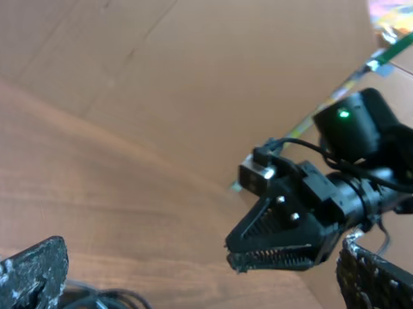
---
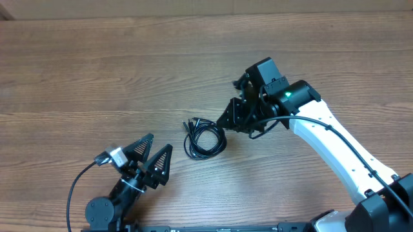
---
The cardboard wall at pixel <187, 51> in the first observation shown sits 26.4 inches from the camera.
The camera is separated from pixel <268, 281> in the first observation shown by 28.2 inches.
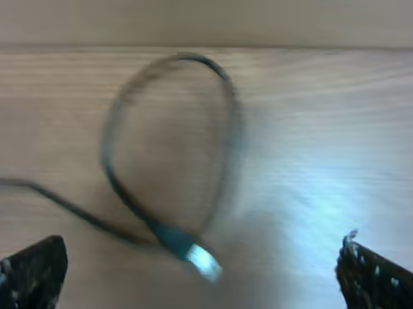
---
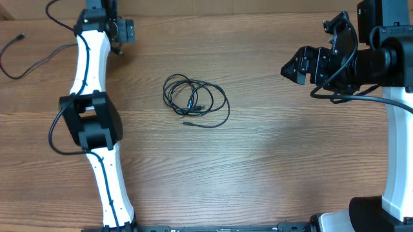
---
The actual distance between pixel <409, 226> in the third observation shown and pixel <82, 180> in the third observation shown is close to 9.2 inches.
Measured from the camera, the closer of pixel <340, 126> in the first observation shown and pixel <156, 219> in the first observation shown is pixel <340, 126> in the first observation shown.
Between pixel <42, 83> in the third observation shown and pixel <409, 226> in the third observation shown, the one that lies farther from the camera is pixel <42, 83> in the third observation shown.
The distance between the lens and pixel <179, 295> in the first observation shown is 16.8 inches.
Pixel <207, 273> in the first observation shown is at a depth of 21.1 inches.
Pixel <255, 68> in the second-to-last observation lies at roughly 8.5 inches from the camera.
